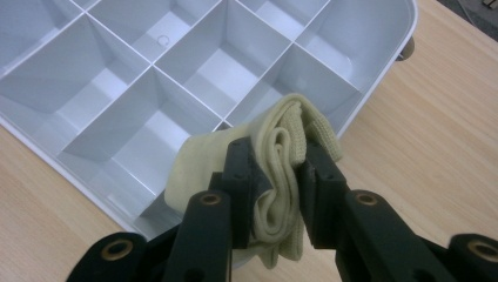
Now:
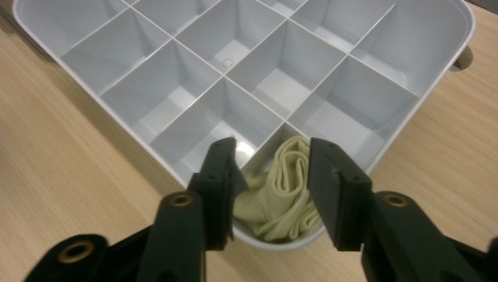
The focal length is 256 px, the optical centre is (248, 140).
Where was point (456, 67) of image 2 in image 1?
[399, 57]
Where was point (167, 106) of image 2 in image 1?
[91, 93]
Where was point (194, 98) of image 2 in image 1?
[124, 84]
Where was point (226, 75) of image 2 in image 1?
[154, 64]
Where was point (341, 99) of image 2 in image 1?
[287, 86]
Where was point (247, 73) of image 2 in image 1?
[183, 58]
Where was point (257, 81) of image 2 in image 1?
[197, 65]
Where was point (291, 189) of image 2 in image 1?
hidden
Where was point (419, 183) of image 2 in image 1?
[358, 174]
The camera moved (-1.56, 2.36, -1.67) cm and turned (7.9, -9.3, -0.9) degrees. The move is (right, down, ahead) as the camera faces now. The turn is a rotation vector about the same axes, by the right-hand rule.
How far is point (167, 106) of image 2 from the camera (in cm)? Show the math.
In image 1: (91, 93)
Lens distortion: small
With the camera's turn undone = (91, 93) rotated by (-7.9, 9.3, 0.9) degrees = (146, 129)
Disparity in y = 129 - 106 = 23 px
Pixels from centre = 129 - 140 = -11 px
Depth = (focal length * move down - pixels from centre * move ahead) / disparity = (256 * 2.36 - (-11) * (-1.67)) / 23 = (604.16 - 18.37) / 23 = 585.79 / 23 = 25.5 cm
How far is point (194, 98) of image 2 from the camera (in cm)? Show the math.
In image 1: (124, 84)
Lens distortion: small
With the camera's turn undone = (124, 84) rotated by (-7.9, 9.3, 0.9) degrees = (174, 121)
Disparity in y = 121 - 98 = 23 px
Pixels from centre = 121 - 140 = -19 px
Depth = (focal length * move down - pixels from centre * move ahead) / disparity = (256 * 2.36 - (-19) * (-1.67)) / 23 = (604.16 - 31.73) / 23 = 572.43 / 23 = 24.9 cm
